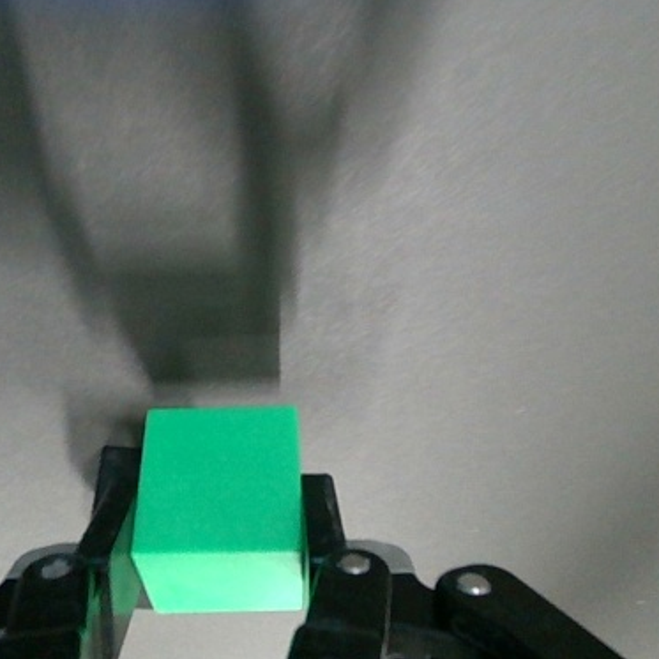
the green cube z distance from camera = 14 cm
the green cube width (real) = 3 cm
